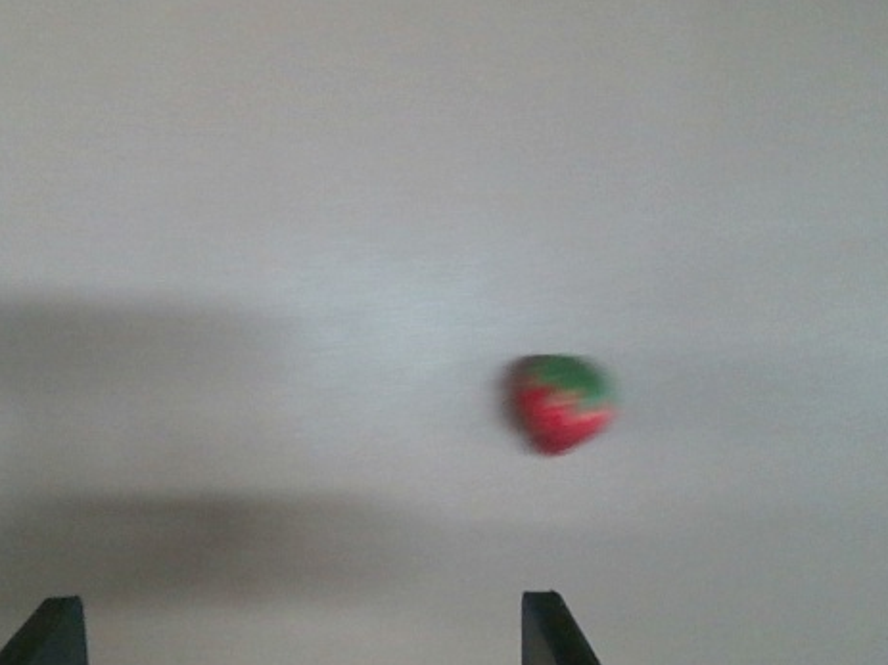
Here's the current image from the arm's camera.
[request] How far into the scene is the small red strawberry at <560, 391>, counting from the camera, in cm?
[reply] 25.6 cm.
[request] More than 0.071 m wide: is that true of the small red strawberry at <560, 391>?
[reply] No.
